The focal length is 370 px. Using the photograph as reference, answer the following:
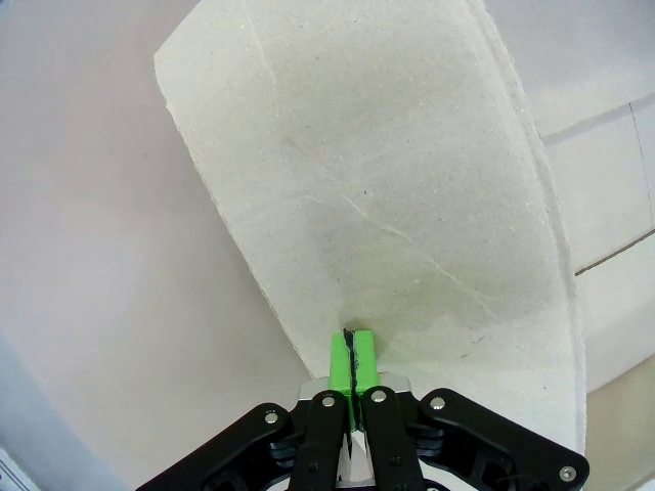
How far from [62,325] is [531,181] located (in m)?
0.350

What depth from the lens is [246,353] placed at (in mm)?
253

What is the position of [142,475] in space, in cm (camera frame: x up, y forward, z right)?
(-24.5, 33.7, -21.9)

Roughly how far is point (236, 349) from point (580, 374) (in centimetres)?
21.4

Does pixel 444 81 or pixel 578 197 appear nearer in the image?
pixel 444 81

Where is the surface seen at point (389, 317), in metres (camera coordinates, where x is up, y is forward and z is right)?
(-0.022, 0.144, 0.022)

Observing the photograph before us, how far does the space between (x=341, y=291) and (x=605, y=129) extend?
19.3cm

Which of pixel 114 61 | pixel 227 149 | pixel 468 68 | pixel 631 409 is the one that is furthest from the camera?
pixel 631 409

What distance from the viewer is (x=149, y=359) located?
26.4 cm

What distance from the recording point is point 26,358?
0.944ft

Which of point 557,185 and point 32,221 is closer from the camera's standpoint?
point 557,185

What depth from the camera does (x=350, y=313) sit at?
15.2 centimetres

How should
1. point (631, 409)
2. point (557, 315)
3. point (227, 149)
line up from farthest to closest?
point (631, 409), point (227, 149), point (557, 315)

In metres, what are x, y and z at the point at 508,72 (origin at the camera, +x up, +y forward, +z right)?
(0.055, 0.088, 0.050)

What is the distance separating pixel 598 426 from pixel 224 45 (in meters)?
0.348

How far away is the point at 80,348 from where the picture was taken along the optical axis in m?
0.269

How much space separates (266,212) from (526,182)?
98 mm

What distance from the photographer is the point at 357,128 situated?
115 mm

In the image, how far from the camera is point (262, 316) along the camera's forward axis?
0.789 ft

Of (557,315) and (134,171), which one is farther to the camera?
(134,171)

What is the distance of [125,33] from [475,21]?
0.207 metres

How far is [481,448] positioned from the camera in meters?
0.082

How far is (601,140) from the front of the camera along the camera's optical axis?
0.178 m
